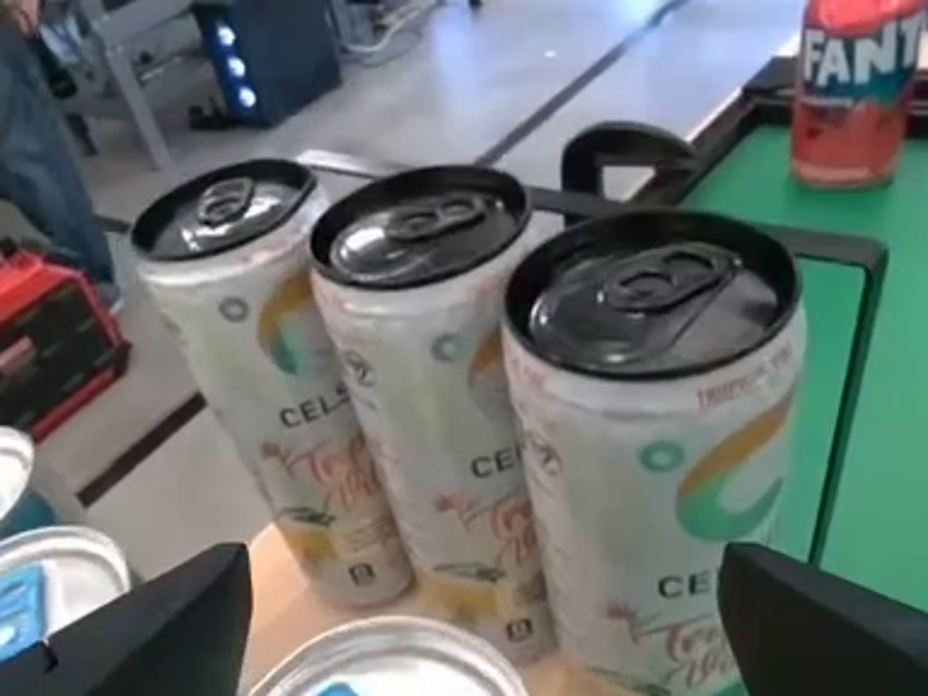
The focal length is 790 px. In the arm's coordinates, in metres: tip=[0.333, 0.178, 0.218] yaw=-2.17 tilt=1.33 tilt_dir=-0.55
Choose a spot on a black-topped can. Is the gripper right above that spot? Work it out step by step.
Black-topped can: at (419, 242)
Where the gripper would land: (503, 676)
Gap right in the picture ≈ -0.006 m
Gap up in the picture ≈ 0.096 m
Picture right, in the arm's axes = (cos(yaw), sin(yaw)) = (cos(-2.17), sin(-2.17)) = (-0.564, -0.826)
Picture up, in the arm's axes = (-sin(yaw), cos(yaw)) = (0.826, -0.564)
Move = gap right × picture right + gap up × picture up = -0.006 × (-0.564, -0.826) + 0.096 × (0.826, -0.564) = (0.083, -0.049) m
Goal = tip + move = (0.333, 0.178) + (0.083, -0.049) = (0.416, 0.129) m
Distance to move = √(0.083² + (-0.049)²) = 0.096 m
Lined up (within 0.02 m)? 0.096 ≥ 0.02, so no
